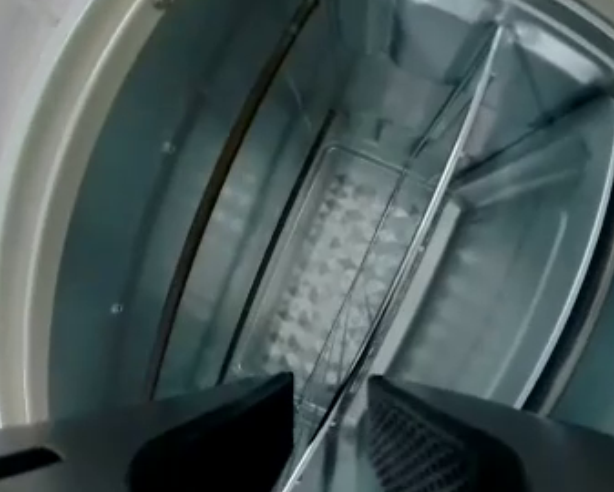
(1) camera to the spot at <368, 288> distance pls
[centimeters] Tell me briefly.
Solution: The depth of the spot at <368, 288> is 27.8 cm.
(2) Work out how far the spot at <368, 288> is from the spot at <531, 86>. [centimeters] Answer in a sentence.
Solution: The estimated distance from the spot at <531, 86> to the spot at <368, 288> is 22.4 cm.
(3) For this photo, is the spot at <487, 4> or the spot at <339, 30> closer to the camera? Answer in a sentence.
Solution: Of the spot at <487, 4> and the spot at <339, 30>, the shallower in depth is the spot at <487, 4>.
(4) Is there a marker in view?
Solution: No, there is no marker in view.
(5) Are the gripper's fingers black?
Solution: Yes, they are black.
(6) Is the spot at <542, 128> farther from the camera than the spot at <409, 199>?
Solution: No.
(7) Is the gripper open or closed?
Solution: It is partly open, with a gap between its fingers.
